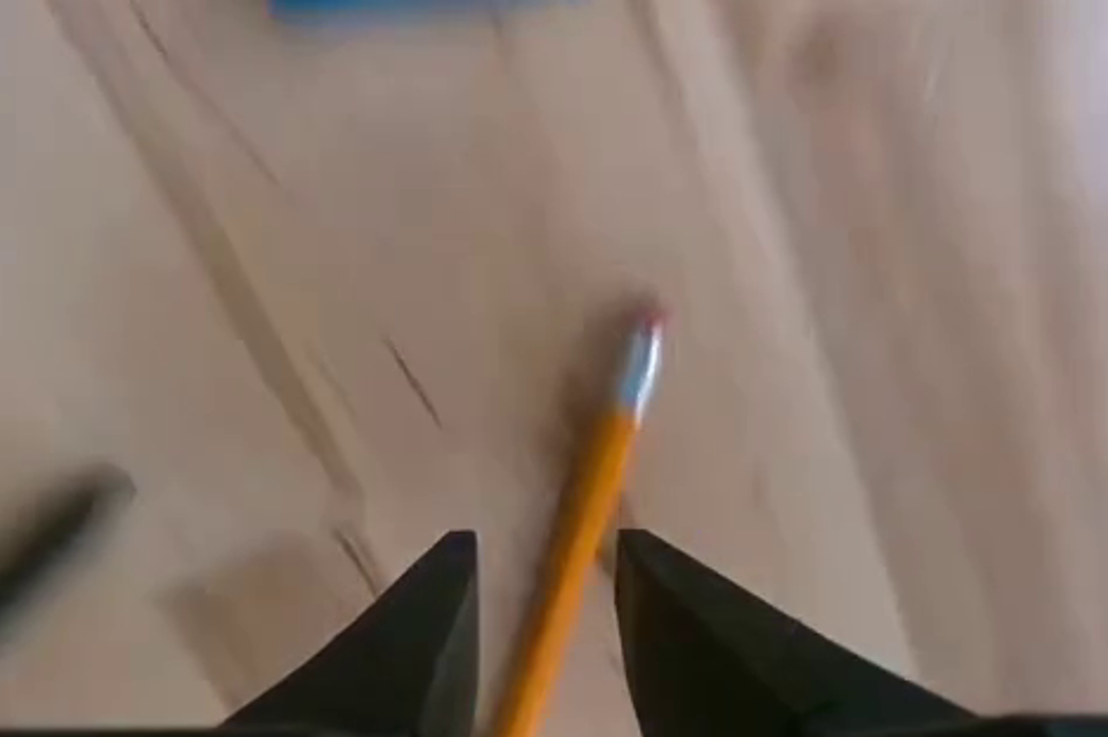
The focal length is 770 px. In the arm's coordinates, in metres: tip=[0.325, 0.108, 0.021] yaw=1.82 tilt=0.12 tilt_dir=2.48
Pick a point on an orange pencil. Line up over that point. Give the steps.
Orange pencil: at (577, 506)
Going straight down, the gripper lands at: (526, 475)
Gap right in the image: about 0.011 m
Gap up in the image: about -0.007 m
Image right, in the arm's axes = (cos(yaw), sin(yaw)) = (cos(1.82), sin(1.82)) = (-0.247, 0.969)
Image up, in the arm's axes = (-sin(yaw), cos(yaw)) = (-0.969, -0.247)
Move = gap right * image right + gap up * image up = 0.011 * (-0.247, 0.969) + (-0.007) * (-0.969, -0.247) = (0.004, 0.012) m
Goal = tip + move = (0.325, 0.108) + (0.004, 0.012) = (0.329, 0.120) m
Distance to move = sqrt(0.004^2 + 0.012^2) = 0.013 m
Lined up to begin with (within 0.02 m)? 0.013 < 0.02, so yes
